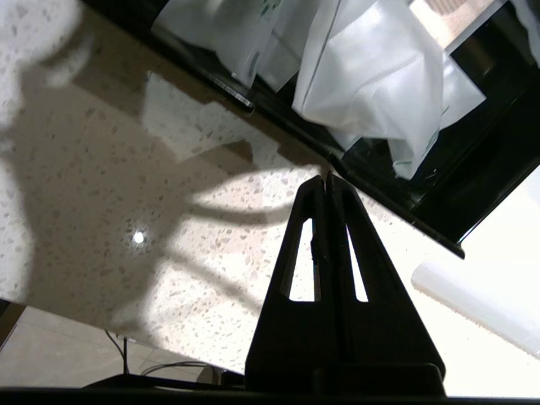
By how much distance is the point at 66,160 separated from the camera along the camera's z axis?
184 mm

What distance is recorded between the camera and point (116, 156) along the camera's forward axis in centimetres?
18.7

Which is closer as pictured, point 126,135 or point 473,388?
point 126,135

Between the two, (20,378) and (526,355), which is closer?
(526,355)

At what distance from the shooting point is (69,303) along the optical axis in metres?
0.223

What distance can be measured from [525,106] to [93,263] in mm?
243

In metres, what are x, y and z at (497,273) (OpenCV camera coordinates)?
(0.294, 0.092, 0.453)

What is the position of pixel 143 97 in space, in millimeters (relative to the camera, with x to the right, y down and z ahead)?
(-59, -49, 176)

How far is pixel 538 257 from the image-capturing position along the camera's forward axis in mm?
464

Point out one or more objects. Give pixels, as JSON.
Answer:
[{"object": "box", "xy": [440, 219]}]

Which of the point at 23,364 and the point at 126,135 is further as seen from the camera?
the point at 23,364

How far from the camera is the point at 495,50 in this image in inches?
6.62

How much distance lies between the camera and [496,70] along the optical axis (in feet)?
0.562

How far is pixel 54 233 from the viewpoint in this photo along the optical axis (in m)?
0.201

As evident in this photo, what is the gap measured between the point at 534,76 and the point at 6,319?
145.5 cm

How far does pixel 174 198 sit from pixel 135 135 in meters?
0.038

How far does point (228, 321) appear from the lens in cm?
24.9

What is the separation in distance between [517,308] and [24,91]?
22.12 inches
